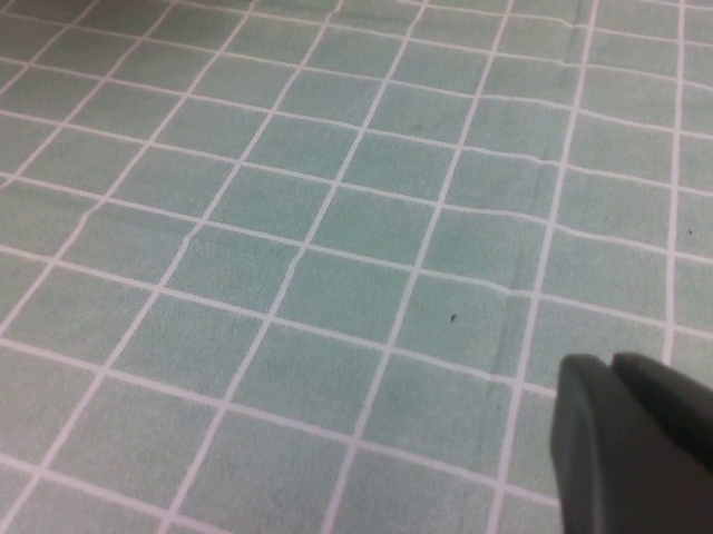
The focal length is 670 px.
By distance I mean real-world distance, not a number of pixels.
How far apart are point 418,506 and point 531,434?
0.05 metres

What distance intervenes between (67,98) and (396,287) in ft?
0.68

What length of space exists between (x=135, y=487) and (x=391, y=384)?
91 mm

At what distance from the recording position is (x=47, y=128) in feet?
1.09

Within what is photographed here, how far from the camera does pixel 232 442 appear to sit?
225 millimetres

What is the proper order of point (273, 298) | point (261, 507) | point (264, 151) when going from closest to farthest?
point (261, 507), point (273, 298), point (264, 151)

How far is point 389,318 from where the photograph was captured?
25.5cm

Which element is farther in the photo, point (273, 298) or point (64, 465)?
point (273, 298)

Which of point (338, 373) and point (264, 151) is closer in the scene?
point (338, 373)

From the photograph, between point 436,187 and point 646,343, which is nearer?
point 646,343

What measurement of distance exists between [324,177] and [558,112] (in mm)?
120

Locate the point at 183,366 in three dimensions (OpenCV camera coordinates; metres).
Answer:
(-0.060, 0.033, 0.245)

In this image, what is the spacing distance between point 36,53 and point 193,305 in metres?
0.21

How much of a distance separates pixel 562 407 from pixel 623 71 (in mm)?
288

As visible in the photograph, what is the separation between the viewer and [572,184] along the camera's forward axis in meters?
0.30

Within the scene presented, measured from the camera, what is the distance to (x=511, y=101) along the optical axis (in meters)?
0.34

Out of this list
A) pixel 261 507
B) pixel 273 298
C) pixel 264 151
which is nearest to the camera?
pixel 261 507

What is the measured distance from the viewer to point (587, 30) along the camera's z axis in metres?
0.37

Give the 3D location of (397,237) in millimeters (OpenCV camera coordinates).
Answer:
(21, -16, 281)

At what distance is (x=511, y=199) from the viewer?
11.53 inches

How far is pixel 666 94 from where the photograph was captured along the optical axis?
13.20 inches

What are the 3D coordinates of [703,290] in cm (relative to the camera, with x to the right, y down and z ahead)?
(13.6, 0.6, 25.9)

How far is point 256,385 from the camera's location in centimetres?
23.9
